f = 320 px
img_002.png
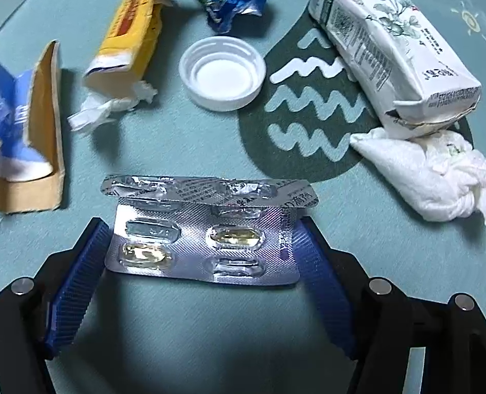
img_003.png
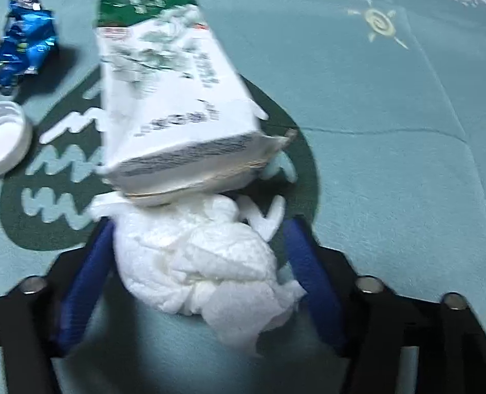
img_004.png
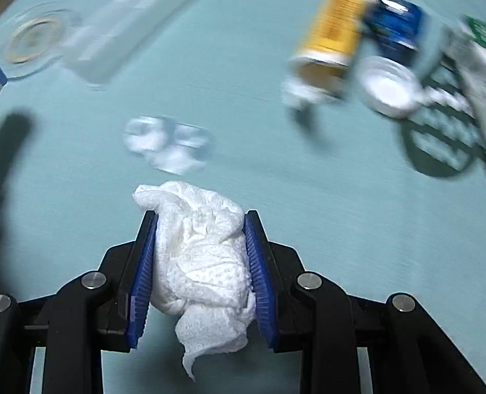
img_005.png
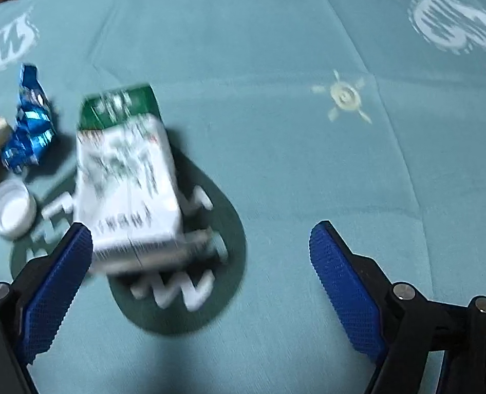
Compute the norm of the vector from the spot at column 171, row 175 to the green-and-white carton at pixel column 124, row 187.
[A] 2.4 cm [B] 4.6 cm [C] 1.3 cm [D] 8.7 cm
A
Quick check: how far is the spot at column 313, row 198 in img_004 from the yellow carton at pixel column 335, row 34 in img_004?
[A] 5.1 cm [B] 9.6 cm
B
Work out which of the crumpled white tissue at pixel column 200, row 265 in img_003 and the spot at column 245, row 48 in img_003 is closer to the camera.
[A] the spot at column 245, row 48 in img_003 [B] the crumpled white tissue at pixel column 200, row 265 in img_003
B
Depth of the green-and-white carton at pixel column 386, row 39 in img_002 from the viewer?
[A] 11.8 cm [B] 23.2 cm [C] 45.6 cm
A
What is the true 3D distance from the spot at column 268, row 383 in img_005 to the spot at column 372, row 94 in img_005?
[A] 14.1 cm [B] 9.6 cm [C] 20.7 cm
C
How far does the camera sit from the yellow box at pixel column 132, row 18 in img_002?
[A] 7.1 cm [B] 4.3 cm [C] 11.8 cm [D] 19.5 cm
C
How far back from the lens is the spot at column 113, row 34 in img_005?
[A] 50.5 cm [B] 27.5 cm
B
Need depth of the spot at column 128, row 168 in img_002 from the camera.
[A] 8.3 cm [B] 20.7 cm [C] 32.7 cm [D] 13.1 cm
D
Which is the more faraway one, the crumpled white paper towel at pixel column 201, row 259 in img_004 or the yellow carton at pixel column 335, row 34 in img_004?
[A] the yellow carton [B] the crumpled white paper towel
A
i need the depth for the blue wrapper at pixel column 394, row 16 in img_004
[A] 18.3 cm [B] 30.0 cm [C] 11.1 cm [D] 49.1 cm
A
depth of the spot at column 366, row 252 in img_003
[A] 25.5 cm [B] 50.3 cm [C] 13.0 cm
C
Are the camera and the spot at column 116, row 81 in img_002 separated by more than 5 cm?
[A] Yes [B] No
A
